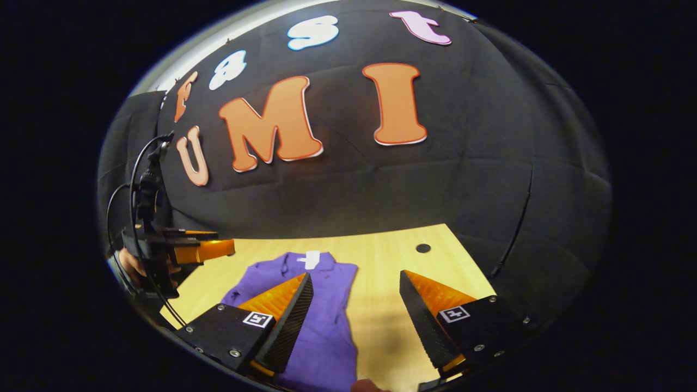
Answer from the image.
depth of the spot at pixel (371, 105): 40.9 cm
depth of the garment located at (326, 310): 34.5 cm
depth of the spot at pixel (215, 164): 52.8 cm
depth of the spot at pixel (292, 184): 57.4 cm
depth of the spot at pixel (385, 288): 41.1 cm
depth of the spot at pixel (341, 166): 52.7 cm
